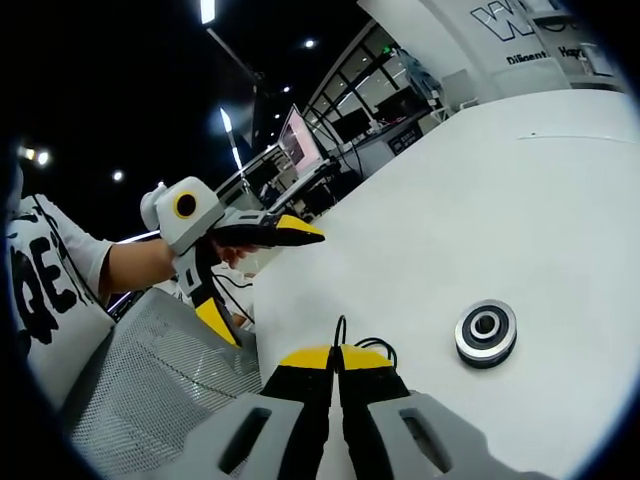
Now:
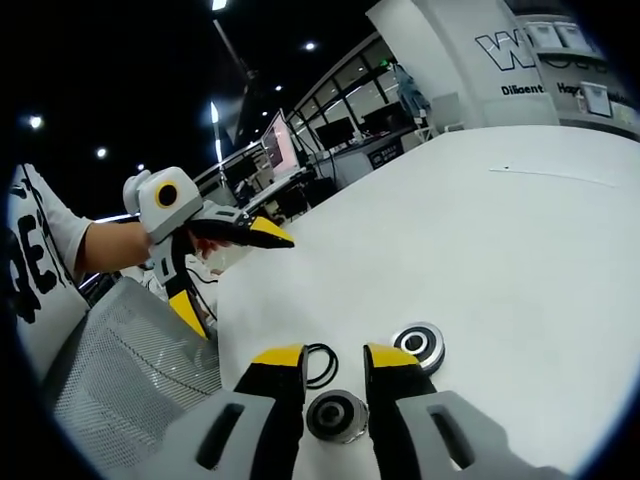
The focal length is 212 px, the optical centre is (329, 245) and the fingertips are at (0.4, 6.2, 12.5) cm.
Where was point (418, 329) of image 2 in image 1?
[488, 308]
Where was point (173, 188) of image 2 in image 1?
[191, 197]
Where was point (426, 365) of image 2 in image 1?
[499, 350]
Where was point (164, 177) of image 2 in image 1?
[181, 188]
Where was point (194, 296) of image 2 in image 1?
[222, 303]
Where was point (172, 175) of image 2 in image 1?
[189, 185]
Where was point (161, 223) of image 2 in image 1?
[182, 234]
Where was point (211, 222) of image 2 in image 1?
[235, 227]
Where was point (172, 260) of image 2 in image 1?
[197, 270]
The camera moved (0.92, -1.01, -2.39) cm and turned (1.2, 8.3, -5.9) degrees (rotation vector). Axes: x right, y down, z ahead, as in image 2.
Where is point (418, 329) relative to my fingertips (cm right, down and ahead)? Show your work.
Same point in image 1: (488, 308)
Lens distortion: too large to triangulate
Depth ≈ 14.0 cm
Right of the camera ≈ 6.7 cm
Down from the camera ≈ 6.3 cm
From the fingertips = (right, down, depth) − fingertips = (6.7, 6.3, 14.0) − (0.4, 6.2, 12.5) = (6.3, 0.1, 1.5) cm
Would the fingertips close on that exact spot? no
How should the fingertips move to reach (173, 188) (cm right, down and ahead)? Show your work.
Same point in image 1: (191, 197)
Lens distortion: too large to triangulate
Depth ≈ 17.5 cm
Right of the camera ≈ -16.6 cm
Down from the camera ≈ -6.1 cm
From the fingertips = (right, down, depth) − fingertips = (-16.6, -6.1, 17.5) − (0.4, 6.2, 12.5) = (-17.0, -12.3, 5.0) cm
Would the fingertips close on that exact spot? no
